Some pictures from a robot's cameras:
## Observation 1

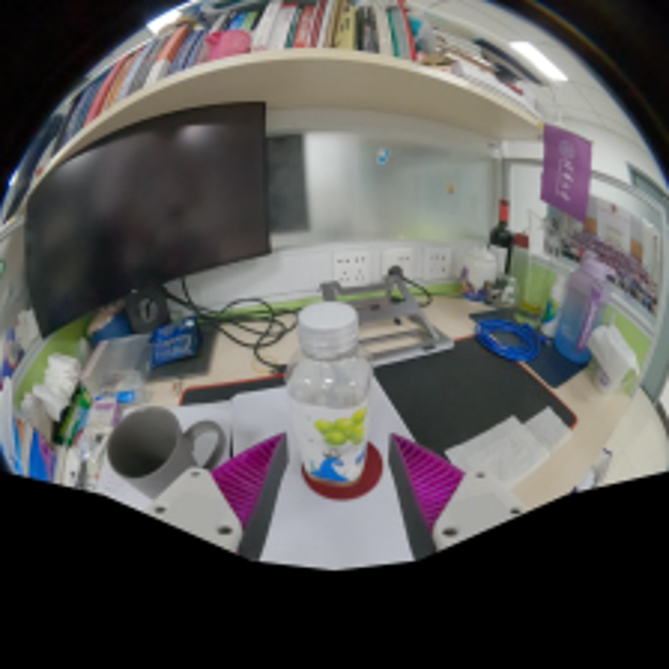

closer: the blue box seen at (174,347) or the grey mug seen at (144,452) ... the grey mug
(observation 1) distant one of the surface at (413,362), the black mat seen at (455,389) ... the surface at (413,362)
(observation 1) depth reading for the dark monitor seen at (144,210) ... 308 millimeters
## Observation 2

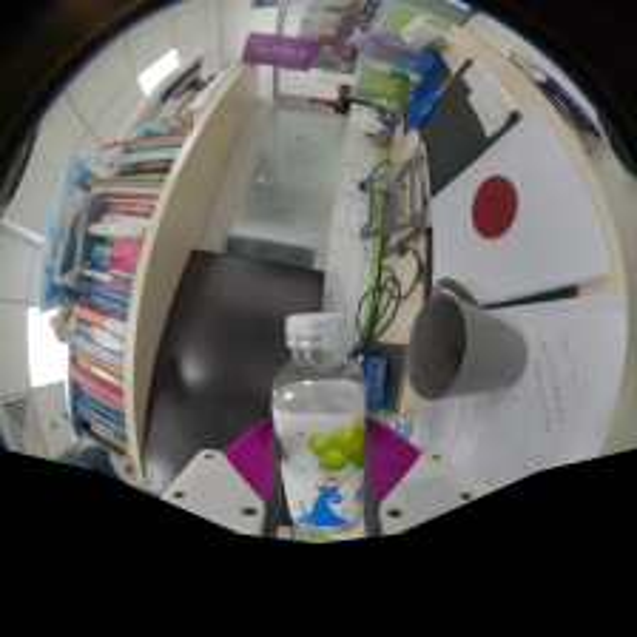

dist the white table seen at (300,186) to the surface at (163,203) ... 405 millimeters
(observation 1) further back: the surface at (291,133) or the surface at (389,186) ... the surface at (389,186)
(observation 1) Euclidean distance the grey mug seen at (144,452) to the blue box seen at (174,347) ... 263 millimeters
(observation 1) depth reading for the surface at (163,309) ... 469 millimeters
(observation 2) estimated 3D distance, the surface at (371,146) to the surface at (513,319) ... 701 millimeters
